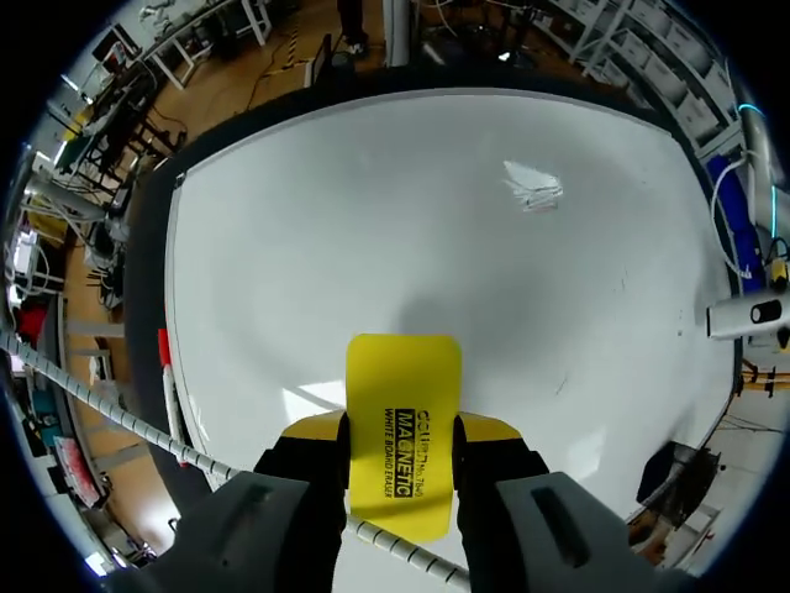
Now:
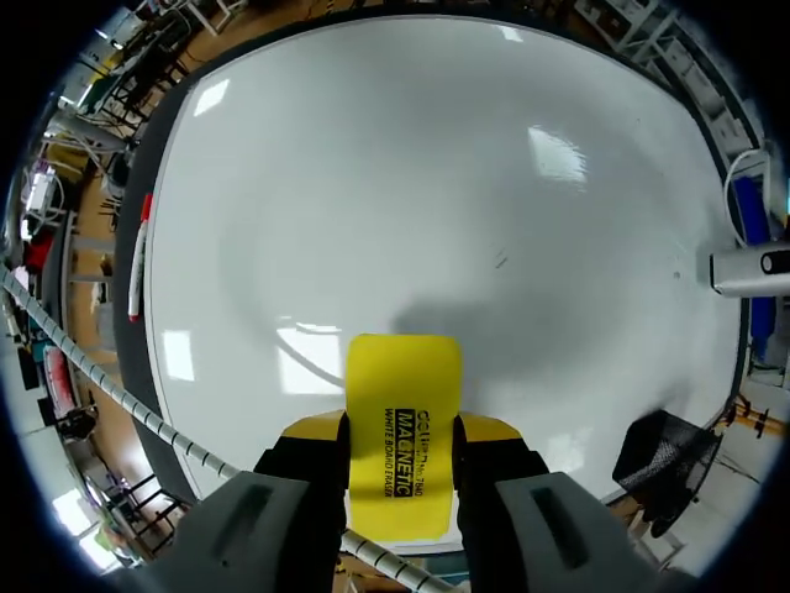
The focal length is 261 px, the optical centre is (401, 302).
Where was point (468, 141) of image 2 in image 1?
[525, 285]
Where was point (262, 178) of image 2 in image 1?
[320, 344]
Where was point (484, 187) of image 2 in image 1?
[542, 333]
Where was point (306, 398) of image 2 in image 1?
hidden
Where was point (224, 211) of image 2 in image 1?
[281, 379]
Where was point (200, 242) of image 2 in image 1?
[260, 409]
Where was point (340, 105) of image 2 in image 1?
[388, 247]
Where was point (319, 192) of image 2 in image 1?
hidden
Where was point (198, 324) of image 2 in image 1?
hidden
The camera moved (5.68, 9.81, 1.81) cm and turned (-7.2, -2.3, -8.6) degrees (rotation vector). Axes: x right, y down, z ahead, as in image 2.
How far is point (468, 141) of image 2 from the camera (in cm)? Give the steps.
Match in image 1: (525, 285)
Lens distortion: too large to triangulate
Depth: about 16.1 cm
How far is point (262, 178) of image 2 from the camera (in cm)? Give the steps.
Match in image 1: (320, 344)
Lens distortion: too large to triangulate
Depth: about 16.9 cm
